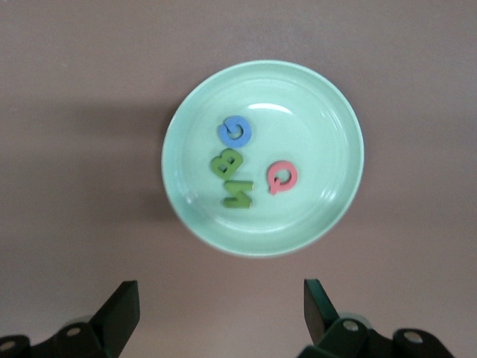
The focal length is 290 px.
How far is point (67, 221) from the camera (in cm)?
31.2
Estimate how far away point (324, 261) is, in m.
0.345
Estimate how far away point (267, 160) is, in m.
0.299
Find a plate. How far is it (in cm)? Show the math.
Position in the image: (321, 135)
Edges: (162, 158), (364, 158)
Apparent size = 364 - 162 = 202 px
Physical size: about 19.5 cm
Distance from the camera = focal length * physical size / apparent size = 290 * 19.5 / 202 = 28.0 cm
